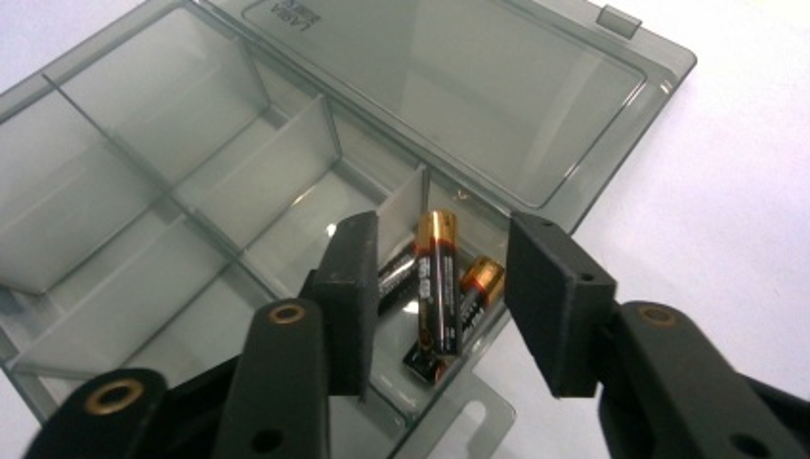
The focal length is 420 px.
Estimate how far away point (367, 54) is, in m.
0.213
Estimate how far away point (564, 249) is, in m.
0.084
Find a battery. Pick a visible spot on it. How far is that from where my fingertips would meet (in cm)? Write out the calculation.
Where the fingertips would meet: pixel (437, 253), depth ≈ 11.2 cm
Battery: pixel (436, 232), depth ≈ 14.2 cm
Forward = object depth − fingertip depth = 14.2 − 11.2 = 3.0 cm
Right of the fingertips ≈ 0.2 cm
Down from the fingertips ≈ -0.5 cm
Total distance = √(forward² + right² + down²) = √(3.0² + 0.2² + (-0.5)²) = 3.0 cm
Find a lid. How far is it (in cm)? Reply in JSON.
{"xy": [524, 87], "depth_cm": 20.2}
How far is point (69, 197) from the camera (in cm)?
15.1
